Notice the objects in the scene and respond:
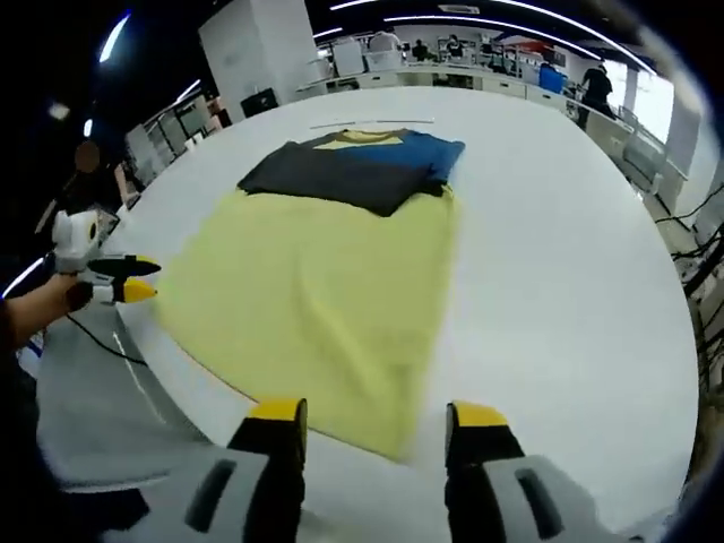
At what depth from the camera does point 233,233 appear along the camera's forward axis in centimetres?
25.5

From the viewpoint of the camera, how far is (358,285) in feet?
0.584

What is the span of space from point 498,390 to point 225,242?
31.0cm

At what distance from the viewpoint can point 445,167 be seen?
9.18 inches

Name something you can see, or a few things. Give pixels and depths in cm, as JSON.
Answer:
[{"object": "garment", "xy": [356, 170], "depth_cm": 27.6}, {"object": "template", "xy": [373, 122], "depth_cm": 41.8}]

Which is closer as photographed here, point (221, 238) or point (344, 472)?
point (344, 472)

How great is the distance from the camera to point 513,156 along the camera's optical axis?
269mm

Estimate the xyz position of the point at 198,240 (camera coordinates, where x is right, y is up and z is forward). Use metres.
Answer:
(-0.251, 0.074, 0.272)

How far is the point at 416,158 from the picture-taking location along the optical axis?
26.9 cm

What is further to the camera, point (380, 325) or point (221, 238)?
point (221, 238)

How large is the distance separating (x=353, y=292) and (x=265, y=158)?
361mm

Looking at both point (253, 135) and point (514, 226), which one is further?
point (253, 135)

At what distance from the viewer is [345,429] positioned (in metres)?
0.122

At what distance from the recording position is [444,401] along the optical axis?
123 mm

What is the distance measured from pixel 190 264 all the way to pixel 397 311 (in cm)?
27.1

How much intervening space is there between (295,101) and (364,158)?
274.5cm

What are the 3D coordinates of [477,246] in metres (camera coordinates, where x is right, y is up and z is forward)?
(0.088, 0.038, 0.182)

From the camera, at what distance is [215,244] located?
25.1 centimetres
